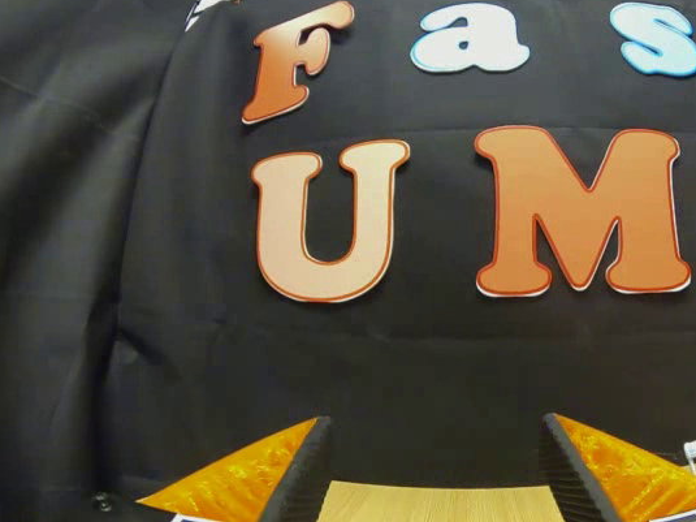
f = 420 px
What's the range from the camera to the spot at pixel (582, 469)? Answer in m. 0.093
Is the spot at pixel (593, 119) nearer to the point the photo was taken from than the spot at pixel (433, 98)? yes
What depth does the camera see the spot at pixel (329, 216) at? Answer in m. 0.583
